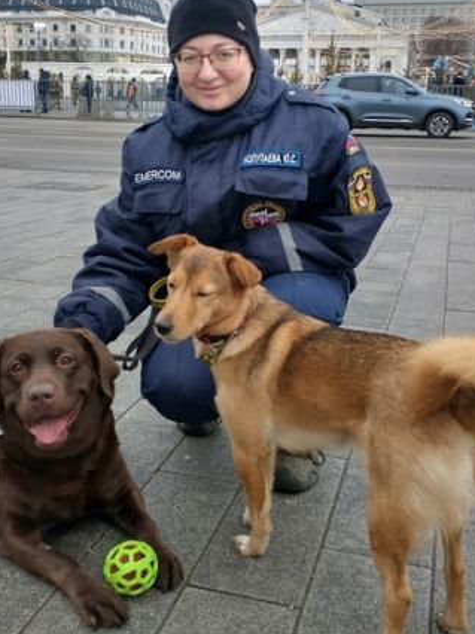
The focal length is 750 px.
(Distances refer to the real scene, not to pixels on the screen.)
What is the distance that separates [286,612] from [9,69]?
6243 cm

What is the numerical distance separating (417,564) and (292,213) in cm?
159

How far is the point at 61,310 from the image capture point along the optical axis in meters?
3.30

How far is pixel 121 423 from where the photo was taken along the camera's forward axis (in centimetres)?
400

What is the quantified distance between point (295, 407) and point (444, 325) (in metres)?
3.27

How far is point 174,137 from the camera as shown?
350 cm

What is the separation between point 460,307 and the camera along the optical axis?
20.1 feet

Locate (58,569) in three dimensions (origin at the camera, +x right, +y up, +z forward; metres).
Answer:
(-0.62, -0.88, 2.58)

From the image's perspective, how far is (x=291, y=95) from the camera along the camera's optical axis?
11.5 feet

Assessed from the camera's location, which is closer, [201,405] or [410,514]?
[410,514]

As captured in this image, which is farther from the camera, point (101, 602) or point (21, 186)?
point (21, 186)

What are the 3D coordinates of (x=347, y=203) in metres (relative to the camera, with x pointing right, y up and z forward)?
(0.50, 0.52, 3.45)

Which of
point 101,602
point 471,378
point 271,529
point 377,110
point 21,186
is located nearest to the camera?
point 471,378

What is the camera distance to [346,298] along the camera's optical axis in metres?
3.75

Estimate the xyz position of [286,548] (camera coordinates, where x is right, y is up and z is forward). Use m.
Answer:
(0.19, -0.90, 2.96)

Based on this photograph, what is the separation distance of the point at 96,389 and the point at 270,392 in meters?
0.65

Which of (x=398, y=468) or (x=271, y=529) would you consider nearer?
(x=398, y=468)

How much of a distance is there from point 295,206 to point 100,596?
185 cm

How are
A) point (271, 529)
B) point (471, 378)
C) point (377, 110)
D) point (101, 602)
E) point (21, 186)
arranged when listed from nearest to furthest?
point (471, 378), point (101, 602), point (271, 529), point (21, 186), point (377, 110)

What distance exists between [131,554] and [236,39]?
2.18 m

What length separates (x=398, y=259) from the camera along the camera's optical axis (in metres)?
7.88

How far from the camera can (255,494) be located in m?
2.82

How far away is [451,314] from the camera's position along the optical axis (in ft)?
19.5
